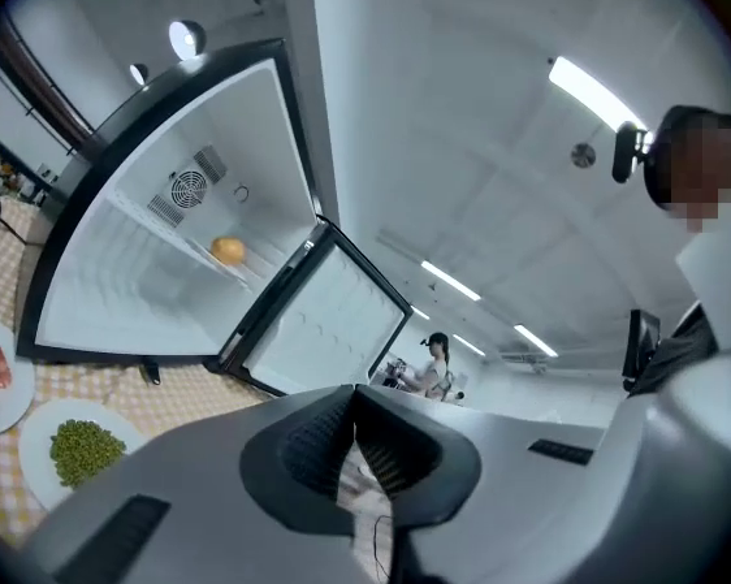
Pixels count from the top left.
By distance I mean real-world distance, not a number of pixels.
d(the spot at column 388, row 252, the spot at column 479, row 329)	3.77 m
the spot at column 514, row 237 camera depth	2.81 m
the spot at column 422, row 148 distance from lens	2.38 m
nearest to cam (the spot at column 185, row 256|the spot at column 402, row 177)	the spot at column 185, row 256
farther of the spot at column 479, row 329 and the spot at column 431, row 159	the spot at column 479, row 329
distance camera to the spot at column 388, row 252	5.09 m
